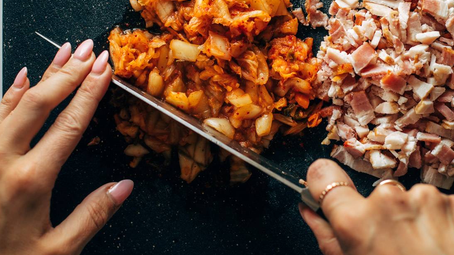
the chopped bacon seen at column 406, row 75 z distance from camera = 36.4 centimeters
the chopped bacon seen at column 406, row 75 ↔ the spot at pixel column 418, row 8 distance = 4.7 centimeters
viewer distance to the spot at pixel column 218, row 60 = 36.7 centimeters
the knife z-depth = 34.7 centimeters
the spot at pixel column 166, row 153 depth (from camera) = 39.1 centimeters
